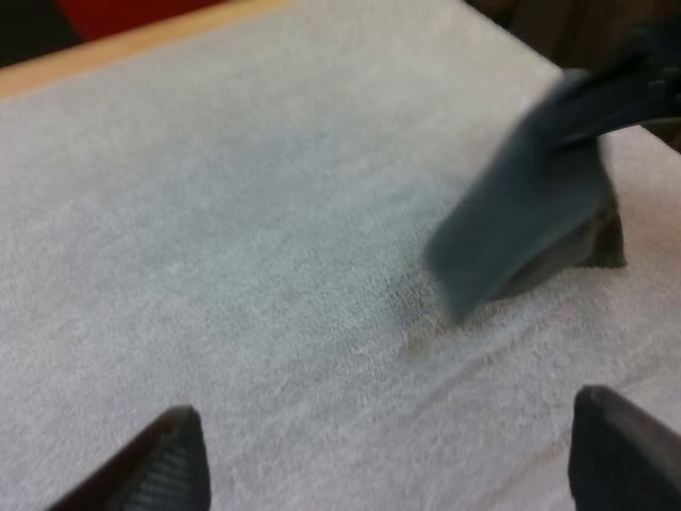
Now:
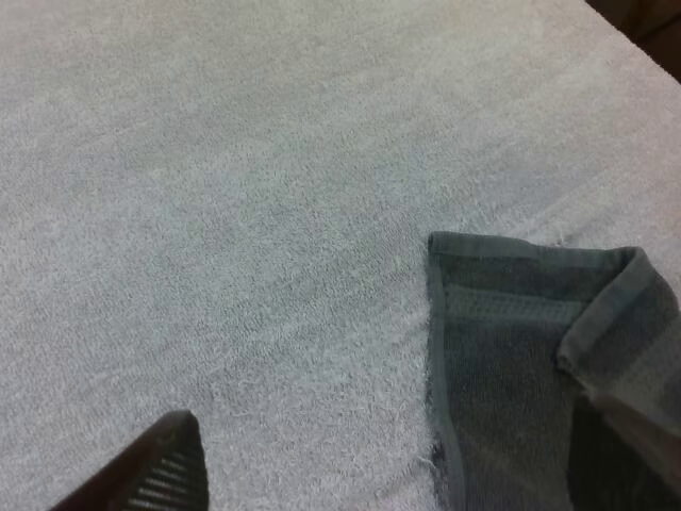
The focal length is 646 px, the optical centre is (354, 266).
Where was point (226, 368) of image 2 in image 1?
[245, 453]
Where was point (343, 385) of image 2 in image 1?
[358, 463]
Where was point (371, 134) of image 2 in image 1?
[374, 216]
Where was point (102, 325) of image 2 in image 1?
[127, 416]
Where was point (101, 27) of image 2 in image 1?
[120, 135]
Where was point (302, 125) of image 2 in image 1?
[308, 211]
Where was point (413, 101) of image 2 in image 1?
[412, 182]
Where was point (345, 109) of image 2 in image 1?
[348, 194]
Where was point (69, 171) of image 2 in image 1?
[94, 272]
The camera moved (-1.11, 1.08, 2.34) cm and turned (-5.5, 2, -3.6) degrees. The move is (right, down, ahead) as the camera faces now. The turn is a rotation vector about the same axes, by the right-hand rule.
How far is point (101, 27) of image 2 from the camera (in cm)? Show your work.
In image 1: (120, 135)
Lens distortion: small
With the camera's turn undone = (120, 135) rotated by (5.5, -2, 3.6) degrees = (99, 51)
Shift in y = 51 − 27 = 24 px
Pixels from centre = 51 − 266 = -215 px
Depth = (focal length × move down − pixels from centre × move ahead) / shift = (646 × 1.08 − (-215) × 2.34) / 24 = (697.68 − (-503.1)) / 24 = 1200.78 / 24 = 50.0 cm
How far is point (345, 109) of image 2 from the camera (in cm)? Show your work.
In image 1: (348, 194)
Lens distortion: small
With the camera's turn undone = (348, 194) rotated by (5.5, -2, 3.6) degrees = (332, 129)
Shift in y = 129 − 109 = 20 px
Pixels from centre = 129 − 266 = -137 px
Depth = (focal length × move down − pixels from centre × move ahead) / shift = (646 × 1.08 − (-137) × 2.34) / 20 = (697.68 − (-320.58)) / 20 = 1018.26 / 20 = 50.9 cm
